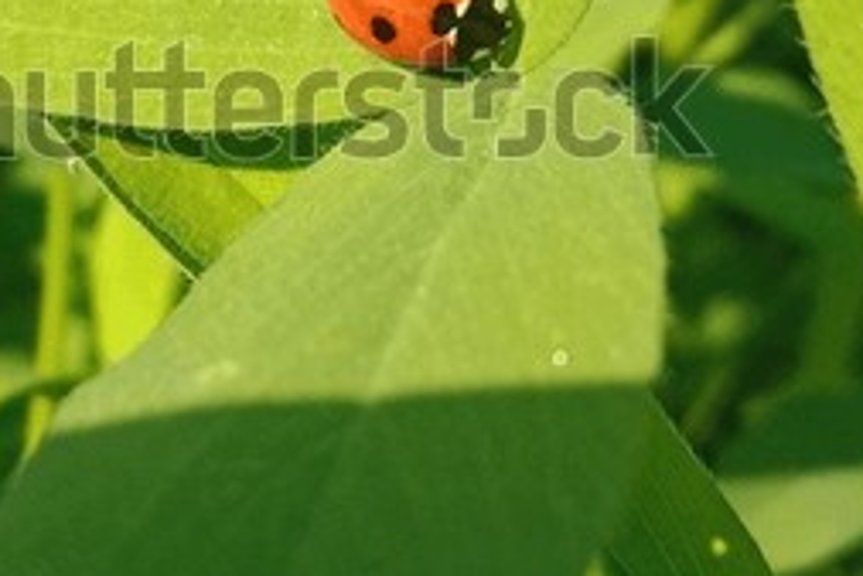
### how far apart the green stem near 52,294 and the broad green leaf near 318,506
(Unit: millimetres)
80 millimetres.

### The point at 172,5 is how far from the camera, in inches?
5.3 inches.

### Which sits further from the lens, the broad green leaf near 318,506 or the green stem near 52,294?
The green stem.

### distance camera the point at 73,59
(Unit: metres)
0.132 metres.

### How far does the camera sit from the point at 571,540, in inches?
4.2 inches.

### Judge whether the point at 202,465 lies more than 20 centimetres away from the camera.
No.

